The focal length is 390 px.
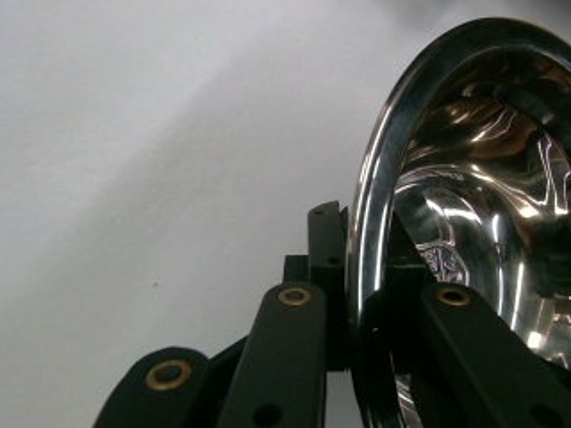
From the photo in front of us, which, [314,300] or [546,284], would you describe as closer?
[314,300]

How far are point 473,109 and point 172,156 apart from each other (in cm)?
10.9

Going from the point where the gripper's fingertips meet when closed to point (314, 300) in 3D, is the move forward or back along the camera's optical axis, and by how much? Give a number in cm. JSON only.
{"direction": "back", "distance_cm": 4.1}

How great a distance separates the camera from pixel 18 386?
0.121 m

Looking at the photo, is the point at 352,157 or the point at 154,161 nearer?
the point at 154,161

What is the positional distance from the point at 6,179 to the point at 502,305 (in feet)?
0.612

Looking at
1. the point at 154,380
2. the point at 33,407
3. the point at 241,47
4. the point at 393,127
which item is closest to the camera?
the point at 154,380

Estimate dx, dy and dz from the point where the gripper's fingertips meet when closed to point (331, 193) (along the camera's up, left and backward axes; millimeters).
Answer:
(16, -1, -49)

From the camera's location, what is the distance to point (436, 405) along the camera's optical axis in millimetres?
65

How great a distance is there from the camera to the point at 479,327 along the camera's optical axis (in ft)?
0.201

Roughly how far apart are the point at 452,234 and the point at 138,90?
0.133 meters

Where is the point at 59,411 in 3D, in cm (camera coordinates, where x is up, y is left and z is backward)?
(-6.0, 6.8, -12.2)

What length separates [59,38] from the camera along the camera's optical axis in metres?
0.147

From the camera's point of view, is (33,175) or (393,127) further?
(33,175)

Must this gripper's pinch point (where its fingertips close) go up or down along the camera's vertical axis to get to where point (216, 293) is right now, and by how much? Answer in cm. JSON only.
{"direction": "down", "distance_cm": 2.1}

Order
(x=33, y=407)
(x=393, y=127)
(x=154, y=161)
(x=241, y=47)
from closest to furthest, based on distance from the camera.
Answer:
(x=393, y=127), (x=33, y=407), (x=154, y=161), (x=241, y=47)

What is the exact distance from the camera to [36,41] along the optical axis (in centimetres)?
14.5

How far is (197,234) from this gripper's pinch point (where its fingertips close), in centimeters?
5.9

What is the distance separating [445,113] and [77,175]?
0.126 metres

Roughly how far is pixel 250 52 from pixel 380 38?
0.222 ft

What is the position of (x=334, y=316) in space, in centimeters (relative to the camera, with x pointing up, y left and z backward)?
(-2.1, -1.0, -8.0)

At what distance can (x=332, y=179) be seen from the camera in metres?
0.163

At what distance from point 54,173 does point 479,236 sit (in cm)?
16.0

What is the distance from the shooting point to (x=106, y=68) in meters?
0.149

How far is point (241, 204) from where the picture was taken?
0.151m

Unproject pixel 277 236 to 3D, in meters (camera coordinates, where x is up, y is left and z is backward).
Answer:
(-0.009, 0.003, -0.151)

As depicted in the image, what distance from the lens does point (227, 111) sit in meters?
0.157
